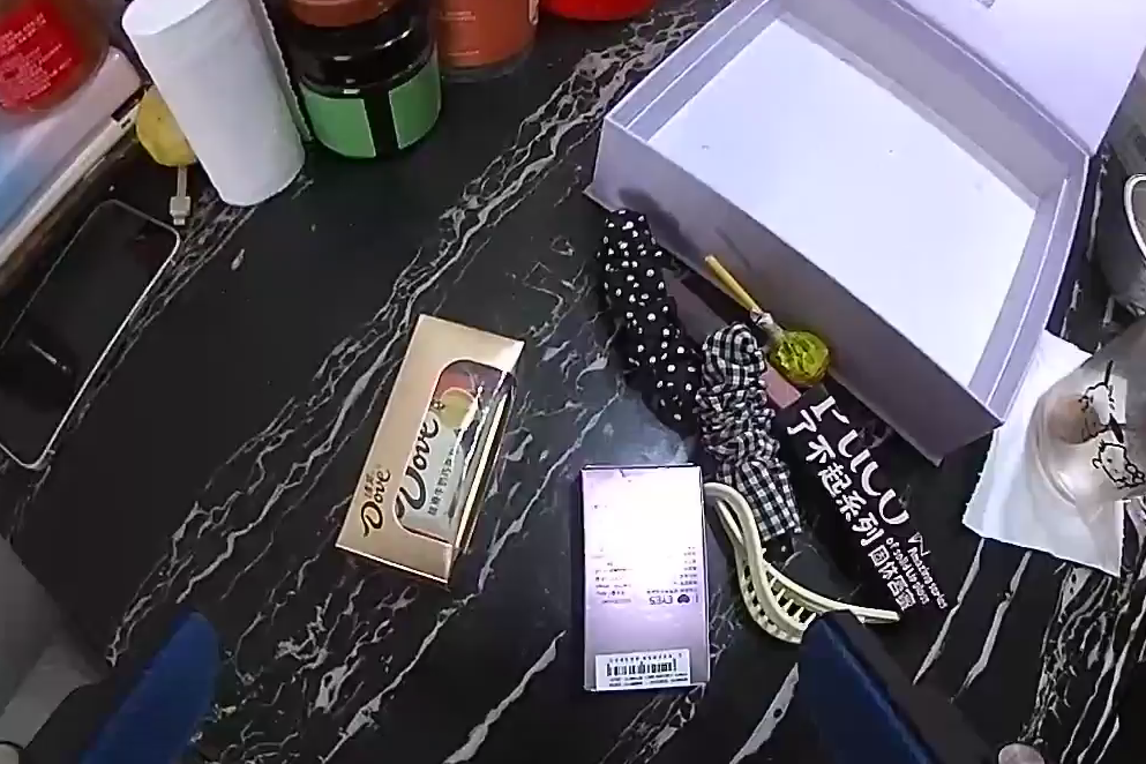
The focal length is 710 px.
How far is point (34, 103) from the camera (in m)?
0.280
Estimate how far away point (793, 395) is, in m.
0.297
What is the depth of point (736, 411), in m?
0.280
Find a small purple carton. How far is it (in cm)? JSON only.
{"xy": [641, 517], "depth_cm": 27.7}
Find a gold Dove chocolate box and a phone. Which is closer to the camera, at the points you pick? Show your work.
Gold Dove chocolate box: at (417, 501), depth ~ 25.9 cm
Phone: at (44, 360), depth ~ 31.7 cm
Depths: 25.9 < 31.7
Answer: gold Dove chocolate box
